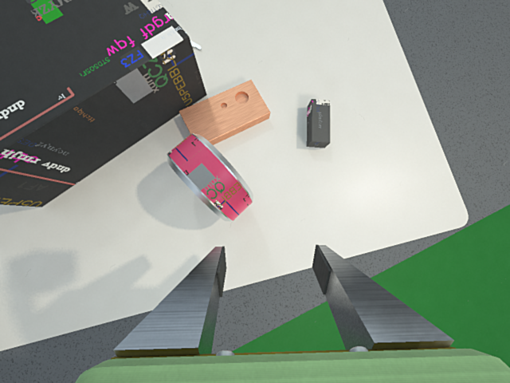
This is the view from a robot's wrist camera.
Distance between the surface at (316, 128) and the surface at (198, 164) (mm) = 152 mm
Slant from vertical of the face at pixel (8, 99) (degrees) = 90°
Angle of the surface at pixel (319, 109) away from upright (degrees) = 90°
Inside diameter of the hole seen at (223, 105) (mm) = 8 mm
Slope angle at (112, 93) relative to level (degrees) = 90°
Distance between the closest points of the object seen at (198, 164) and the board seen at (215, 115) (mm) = 14 mm
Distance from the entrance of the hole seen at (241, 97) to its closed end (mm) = 5 mm
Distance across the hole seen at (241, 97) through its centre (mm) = 17 mm
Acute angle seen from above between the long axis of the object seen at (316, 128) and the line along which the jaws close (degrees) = 86°
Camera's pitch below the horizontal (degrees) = 81°
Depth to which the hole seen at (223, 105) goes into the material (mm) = 3 mm
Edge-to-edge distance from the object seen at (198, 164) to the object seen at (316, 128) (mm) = 98 mm
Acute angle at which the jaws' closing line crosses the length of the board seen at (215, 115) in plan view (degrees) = 28°
